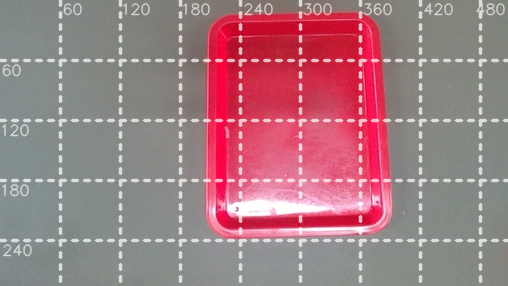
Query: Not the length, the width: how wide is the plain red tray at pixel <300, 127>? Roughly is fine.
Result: 27 centimeters
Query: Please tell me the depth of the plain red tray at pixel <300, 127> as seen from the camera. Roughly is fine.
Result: 55 centimeters
